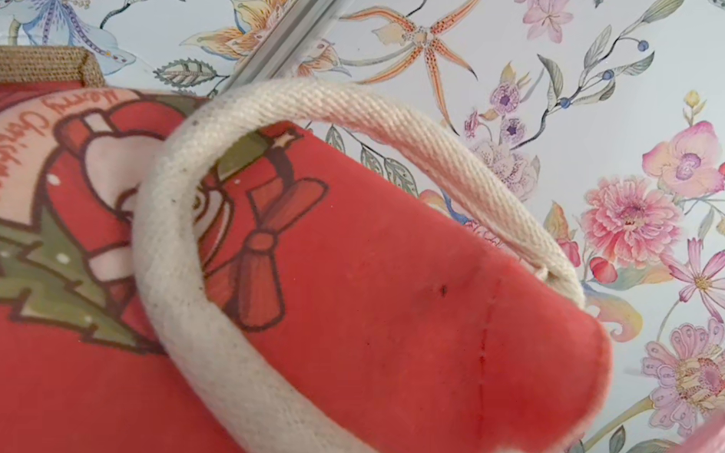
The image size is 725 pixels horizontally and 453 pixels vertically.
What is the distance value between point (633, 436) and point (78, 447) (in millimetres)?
748

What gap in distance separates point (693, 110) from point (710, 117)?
0.070 ft

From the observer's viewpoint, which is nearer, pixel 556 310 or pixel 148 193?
pixel 556 310

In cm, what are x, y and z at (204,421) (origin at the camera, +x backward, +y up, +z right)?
(-11.8, -4.2, -3.6)

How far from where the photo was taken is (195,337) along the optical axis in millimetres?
120

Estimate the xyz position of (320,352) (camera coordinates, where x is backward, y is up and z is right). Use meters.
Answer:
(-0.127, -0.030, -0.010)

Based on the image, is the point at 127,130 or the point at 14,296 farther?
the point at 127,130

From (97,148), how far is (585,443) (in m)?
0.735

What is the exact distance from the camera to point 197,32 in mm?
687

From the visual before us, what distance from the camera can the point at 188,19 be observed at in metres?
0.663

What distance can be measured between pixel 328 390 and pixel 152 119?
99 mm

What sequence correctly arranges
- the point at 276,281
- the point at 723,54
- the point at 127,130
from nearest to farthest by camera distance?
the point at 276,281 < the point at 127,130 < the point at 723,54

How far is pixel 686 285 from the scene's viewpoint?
0.633m

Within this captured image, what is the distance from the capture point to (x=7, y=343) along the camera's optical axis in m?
0.113

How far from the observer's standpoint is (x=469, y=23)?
0.710m

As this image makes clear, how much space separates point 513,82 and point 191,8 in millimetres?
402

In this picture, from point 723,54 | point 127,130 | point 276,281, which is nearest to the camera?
point 276,281

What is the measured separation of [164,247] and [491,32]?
65.4 cm

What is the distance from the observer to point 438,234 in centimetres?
13.8

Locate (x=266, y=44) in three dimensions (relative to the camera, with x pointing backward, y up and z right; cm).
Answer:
(-77.1, 23.2, -12.9)

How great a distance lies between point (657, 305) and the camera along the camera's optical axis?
0.647 m

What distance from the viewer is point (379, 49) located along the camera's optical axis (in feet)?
2.479

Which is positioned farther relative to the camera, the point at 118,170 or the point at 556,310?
the point at 118,170
